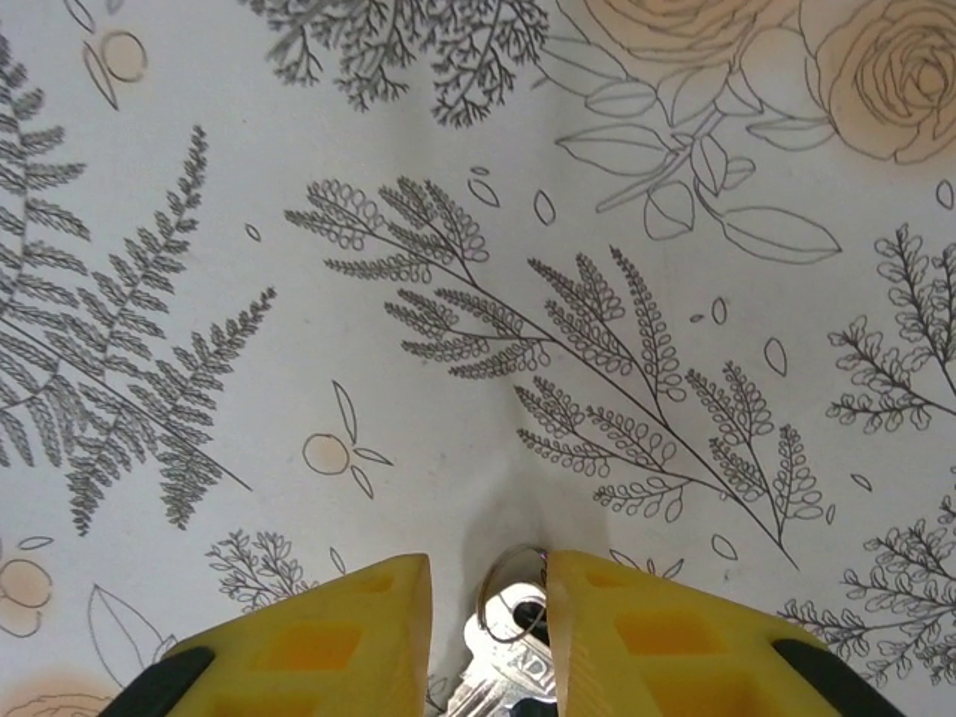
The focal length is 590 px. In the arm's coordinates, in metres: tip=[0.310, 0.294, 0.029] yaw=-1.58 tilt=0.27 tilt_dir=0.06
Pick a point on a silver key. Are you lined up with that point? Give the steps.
Silver key: pixel (502, 675)
Where the gripper would land: (490, 535)
Offset right in the image ≈ 0.002 m
Offset up in the image ≈ -0.031 m
Image right, in the arm's axes = (cos(yaw), sin(yaw)) = (cos(-1.58), sin(-1.58)) = (-0.009, -1.000)
Image up, in the arm's axes = (-sin(yaw), cos(yaw)) = (1.000, -0.009)
Move = offset right × image right + offset up × image up = 0.002 × (-0.009, -1.000) + (-0.031) × (1.000, -0.009) = (-0.031, -0.002) m
Target = tip + move = (0.310, 0.294) + (-0.031, -0.002) = (0.279, 0.292) m
Distance to move = √((-0.031)² + (-0.002)²) = 0.031 m
Lined up (within 0.02 m)? 0.031 ≥ 0.02, so no
